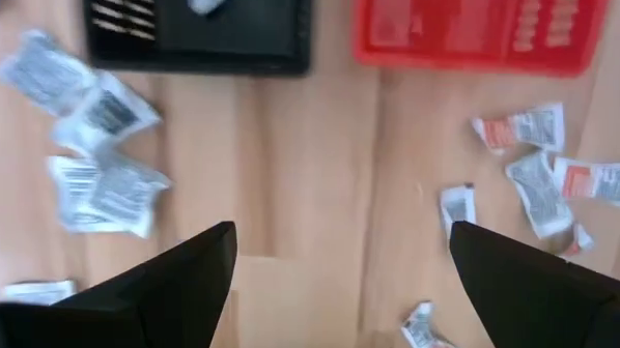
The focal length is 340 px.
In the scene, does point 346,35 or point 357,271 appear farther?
point 357,271

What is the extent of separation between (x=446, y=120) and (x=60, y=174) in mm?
270

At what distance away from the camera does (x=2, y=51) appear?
221 mm

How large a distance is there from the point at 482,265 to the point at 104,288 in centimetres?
8.9

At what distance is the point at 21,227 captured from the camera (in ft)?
0.82

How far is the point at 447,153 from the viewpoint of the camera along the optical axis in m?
0.23

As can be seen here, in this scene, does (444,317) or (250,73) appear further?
(444,317)

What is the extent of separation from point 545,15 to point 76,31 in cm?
27.9

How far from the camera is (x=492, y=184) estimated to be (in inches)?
9.03

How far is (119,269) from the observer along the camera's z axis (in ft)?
0.84

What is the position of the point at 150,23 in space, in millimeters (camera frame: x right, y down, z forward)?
(-94, -89, 201)

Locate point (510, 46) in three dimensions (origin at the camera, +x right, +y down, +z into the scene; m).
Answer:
(0.122, -0.078, 0.202)

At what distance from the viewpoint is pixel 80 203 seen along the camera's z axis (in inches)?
9.61

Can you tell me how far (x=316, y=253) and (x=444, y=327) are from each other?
121mm

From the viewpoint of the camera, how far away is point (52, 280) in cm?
26.0

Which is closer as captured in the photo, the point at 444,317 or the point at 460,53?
the point at 460,53

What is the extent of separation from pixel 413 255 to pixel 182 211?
0.556 feet

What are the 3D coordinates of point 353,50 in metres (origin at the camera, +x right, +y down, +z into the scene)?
(0.027, -0.078, 0.212)

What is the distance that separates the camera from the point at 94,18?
16.5 cm

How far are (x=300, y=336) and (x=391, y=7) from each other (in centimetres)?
24.6

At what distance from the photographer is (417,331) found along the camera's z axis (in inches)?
10.31

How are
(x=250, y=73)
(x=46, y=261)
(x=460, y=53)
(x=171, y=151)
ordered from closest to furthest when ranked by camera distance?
1. (x=250, y=73)
2. (x=460, y=53)
3. (x=171, y=151)
4. (x=46, y=261)

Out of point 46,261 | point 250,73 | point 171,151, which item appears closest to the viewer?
point 250,73
